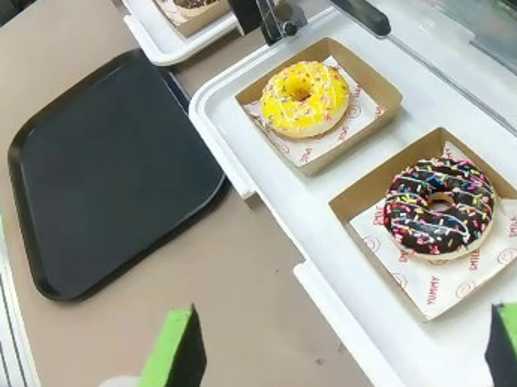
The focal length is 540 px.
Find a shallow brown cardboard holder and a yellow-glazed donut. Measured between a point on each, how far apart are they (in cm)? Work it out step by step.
Shallow brown cardboard holder: at (325, 48), depth: about 61.3 cm
Yellow-glazed donut: at (304, 98), depth: about 57.4 cm
Gap across the image: about 6.5 cm
Depth gap = 61.3 - 57.4 = 3.9 cm
Straight-line distance = sqrt(gap across the image^2 + depth gap^2) = sqrt(6.5^2 + 3.9^2) = 7.6 cm
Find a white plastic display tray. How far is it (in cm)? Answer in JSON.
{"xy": [424, 368], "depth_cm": 38.6}
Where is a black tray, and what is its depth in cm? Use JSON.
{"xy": [116, 173], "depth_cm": 61.6}
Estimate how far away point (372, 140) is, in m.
0.54
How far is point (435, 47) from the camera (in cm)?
34.6
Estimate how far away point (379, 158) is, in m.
0.52
